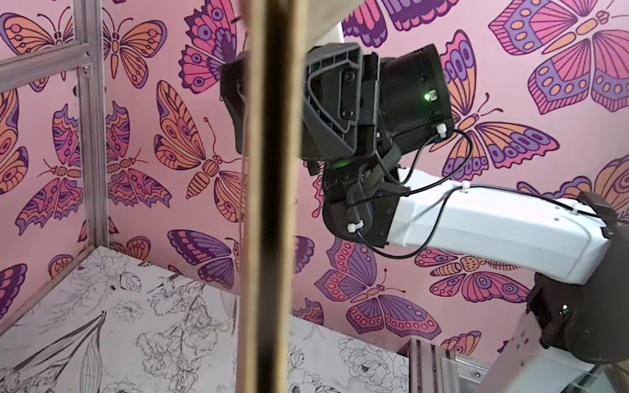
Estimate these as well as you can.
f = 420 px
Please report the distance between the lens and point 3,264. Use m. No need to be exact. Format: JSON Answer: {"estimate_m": 0.67}
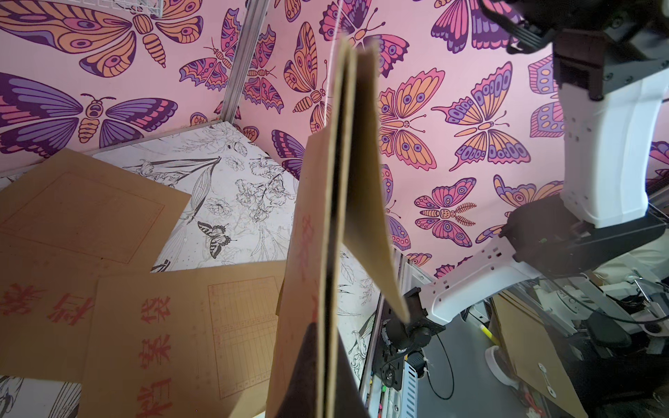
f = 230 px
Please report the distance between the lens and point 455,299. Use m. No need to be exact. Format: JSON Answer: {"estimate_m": 0.44}
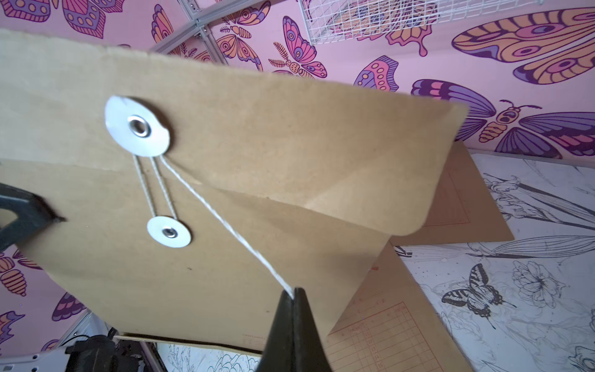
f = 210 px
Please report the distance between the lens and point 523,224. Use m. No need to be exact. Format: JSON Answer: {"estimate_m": 0.37}
